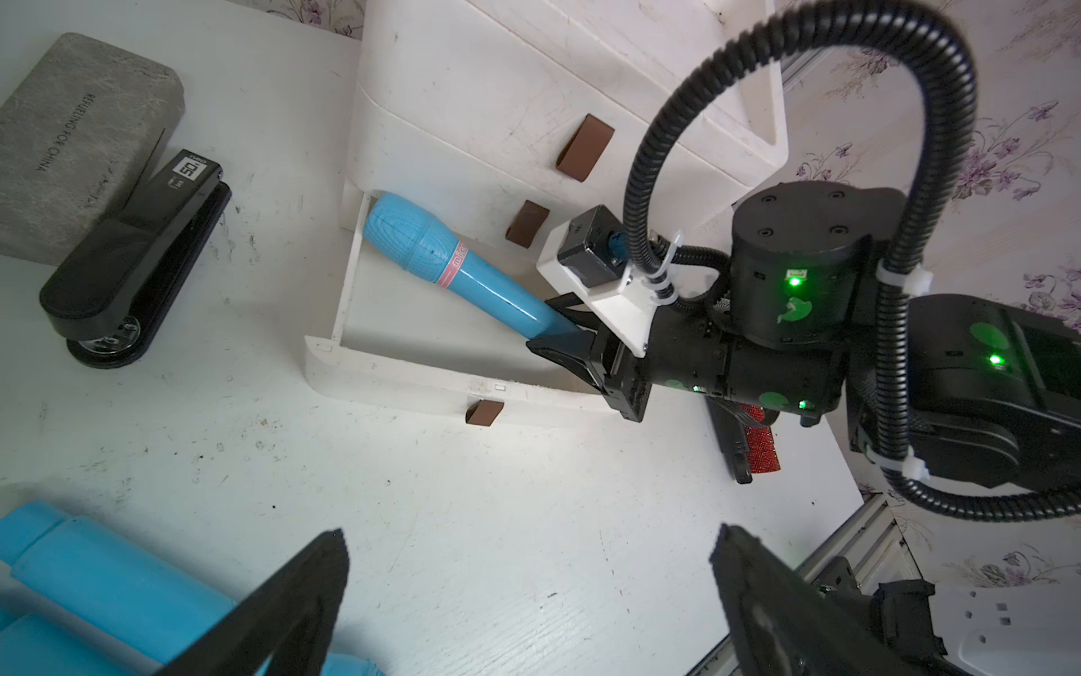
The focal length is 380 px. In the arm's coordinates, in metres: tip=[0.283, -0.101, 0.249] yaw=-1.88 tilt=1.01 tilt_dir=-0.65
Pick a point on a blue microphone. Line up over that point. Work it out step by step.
Blue microphone: pixel (445, 263)
Where the gripper would land: (386, 537)
Error right in the picture ≈ -0.003 m
Error up in the picture ≈ 0.164 m
Picture right, in the arm's axes = (cos(yaw), sin(yaw)) = (cos(-1.88), sin(-1.88)) = (-0.304, -0.953)
Picture up, in the arm's axes = (-sin(yaw), cos(yaw)) = (0.953, -0.304)
Move = error right * picture right + error up * picture up = -0.003 * (-0.304, -0.953) + 0.164 * (0.953, -0.304) = (0.157, -0.047) m
Goal = tip + move = (0.283, -0.101) + (0.157, -0.047) = (0.440, -0.148) m
Length of the move = sqrt(0.157^2 + (-0.047)^2) = 0.164 m
Already lined up (within 0.02 m)? 0.164 >= 0.02, so no
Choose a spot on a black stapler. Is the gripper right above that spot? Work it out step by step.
Black stapler: pixel (134, 263)
Where the gripper would land: (386, 537)
Error right in the picture ≈ -0.175 m
Error up in the picture ≈ 0.139 m
Picture right, in the arm's axes = (cos(yaw), sin(yaw)) = (cos(-1.88), sin(-1.88)) = (-0.304, -0.953)
Picture up, in the arm's axes = (-sin(yaw), cos(yaw)) = (0.953, -0.304)
Move = error right * picture right + error up * picture up = -0.175 * (-0.304, -0.953) + 0.139 * (0.953, -0.304) = (0.186, 0.125) m
Goal = tip + move = (0.283, -0.101) + (0.186, 0.125) = (0.469, 0.024) m
Length of the move = sqrt(0.186^2 + 0.125^2) = 0.224 m
Lined up (within 0.02 m)? 0.224 >= 0.02, so no
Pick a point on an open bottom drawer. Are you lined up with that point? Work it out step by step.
Open bottom drawer: pixel (409, 374)
Where the gripper would land: (386, 537)
Error right in the picture ≈ -0.011 m (as if seen from straight overhead; perspective puts the point's pixel right of the landing spot)
Error up in the picture ≈ 0.097 m
Picture right, in the arm's axes = (cos(yaw), sin(yaw)) = (cos(-1.88), sin(-1.88)) = (-0.304, -0.953)
Picture up, in the arm's axes = (-sin(yaw), cos(yaw)) = (0.953, -0.304)
Move = error right * picture right + error up * picture up = -0.011 * (-0.304, -0.953) + 0.097 * (0.953, -0.304) = (0.096, -0.019) m
Goal = tip + move = (0.283, -0.101) + (0.096, -0.019) = (0.379, -0.120) m
Length of the move = sqrt(0.096^2 + (-0.019)^2) = 0.098 m
Lined up (within 0.02 m)? 0.098 >= 0.02, so no
